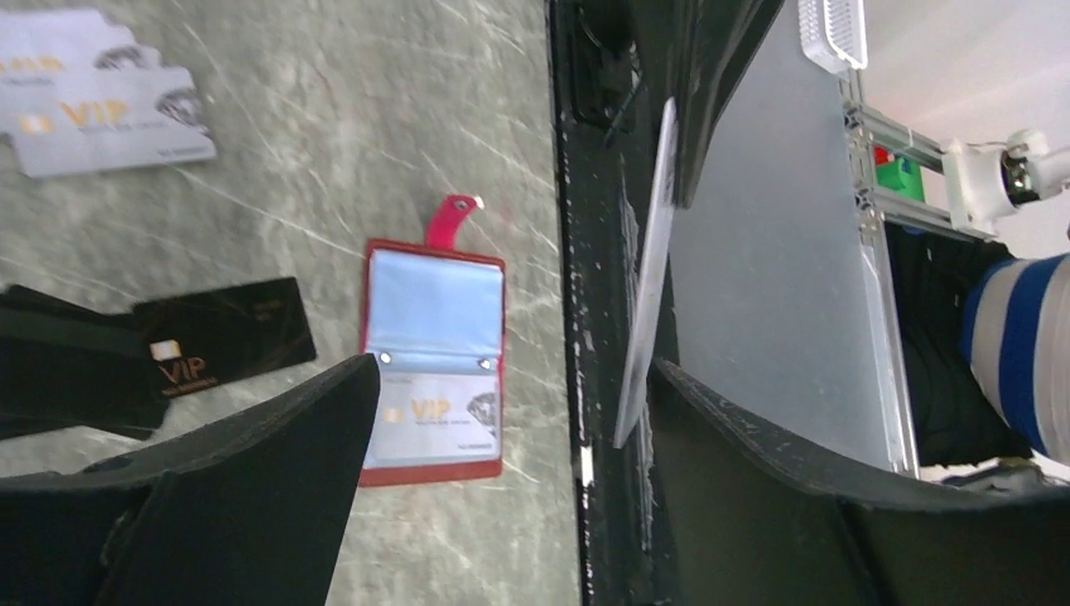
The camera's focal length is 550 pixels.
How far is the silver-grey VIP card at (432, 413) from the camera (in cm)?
35.8
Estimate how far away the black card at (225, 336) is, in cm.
31.4
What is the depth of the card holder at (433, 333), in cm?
39.0
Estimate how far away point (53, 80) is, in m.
0.278
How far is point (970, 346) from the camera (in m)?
1.000
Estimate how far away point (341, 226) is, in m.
0.355
